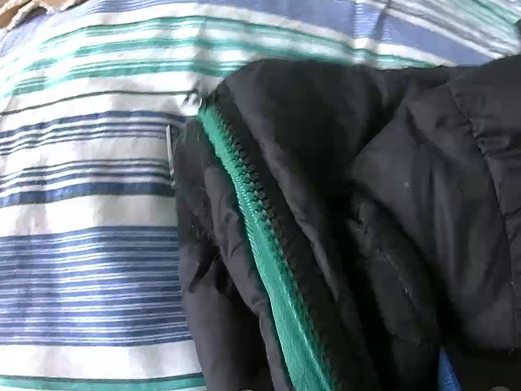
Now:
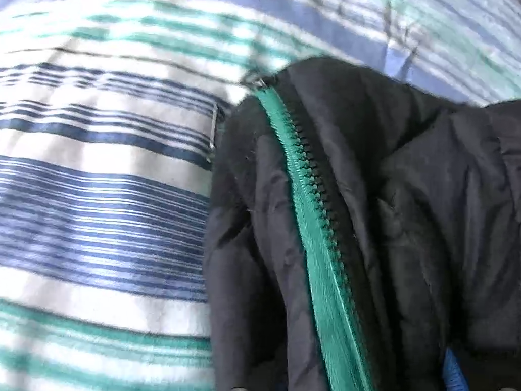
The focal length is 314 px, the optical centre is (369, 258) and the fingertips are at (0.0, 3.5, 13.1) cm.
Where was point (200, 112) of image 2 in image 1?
[151, 136]
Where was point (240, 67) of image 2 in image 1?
[187, 72]
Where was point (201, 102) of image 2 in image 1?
[151, 124]
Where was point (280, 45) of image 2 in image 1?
[229, 34]
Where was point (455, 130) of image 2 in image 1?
[415, 122]
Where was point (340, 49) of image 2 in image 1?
[300, 20]
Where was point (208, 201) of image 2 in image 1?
[178, 231]
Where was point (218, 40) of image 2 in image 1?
[158, 49]
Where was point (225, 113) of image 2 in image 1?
[179, 128]
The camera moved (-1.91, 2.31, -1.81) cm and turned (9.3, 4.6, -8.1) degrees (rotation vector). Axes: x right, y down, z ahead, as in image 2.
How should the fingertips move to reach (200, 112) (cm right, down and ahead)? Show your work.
Same point in image 1: (151, 136)
Lens distortion: too large to triangulate
Depth by eye ≈ 14.1 cm
Right of the camera ≈ -9.3 cm
Down from the camera ≈ -8.1 cm
From the fingertips = (right, down, depth) - fingertips = (-9.3, -8.1, 14.1) - (0.0, 3.5, 13.1) = (-9.3, -11.6, 1.0) cm
Is that point where the fingertips would close? no
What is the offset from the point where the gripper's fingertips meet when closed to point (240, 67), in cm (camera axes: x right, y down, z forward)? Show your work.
Same point in image 1: (187, 72)
Lens distortion: too large to triangulate
Depth by eye ≈ 16.0 cm
Right of the camera ≈ -8.2 cm
Down from the camera ≈ -12.2 cm
From the fingertips = (right, down, depth) - fingertips = (-8.2, -12.2, 16.0) - (0.0, 3.5, 13.1) = (-8.2, -15.7, 2.9) cm
Is that point where the fingertips would close? no
